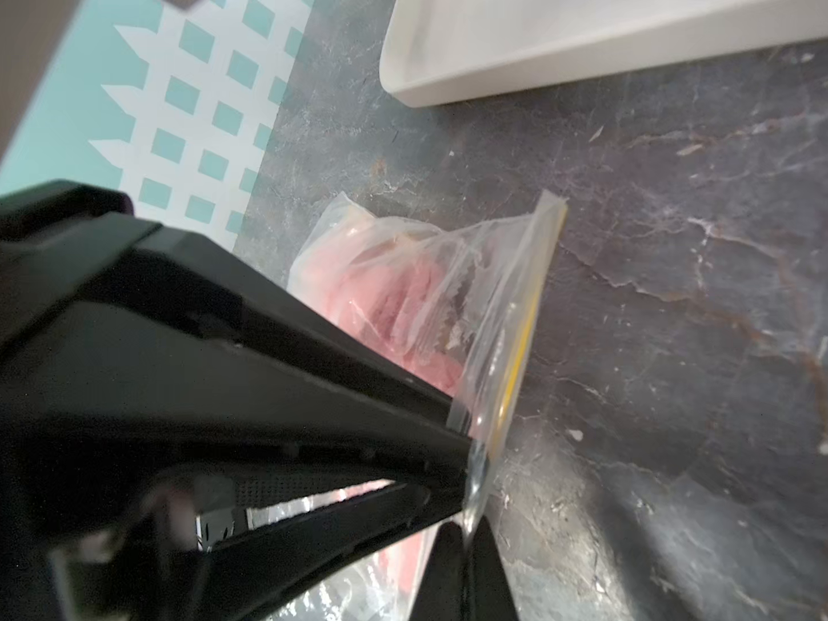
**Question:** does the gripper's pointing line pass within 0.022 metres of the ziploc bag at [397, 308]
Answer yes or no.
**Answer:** no

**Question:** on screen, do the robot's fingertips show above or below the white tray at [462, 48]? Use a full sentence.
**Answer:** In the image, the robot's fingertips are below the white tray at [462, 48].

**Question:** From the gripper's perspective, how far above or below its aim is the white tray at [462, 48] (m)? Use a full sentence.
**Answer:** In the wrist view, the vertical jog that puts the tool tip in line with the white tray is 0.121 metres up.

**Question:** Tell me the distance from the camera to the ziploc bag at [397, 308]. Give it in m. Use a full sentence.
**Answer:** The ziploc bag at [397, 308] lies at roughly 0.176 metres from the camera.

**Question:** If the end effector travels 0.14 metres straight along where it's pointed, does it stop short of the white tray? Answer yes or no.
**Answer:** yes

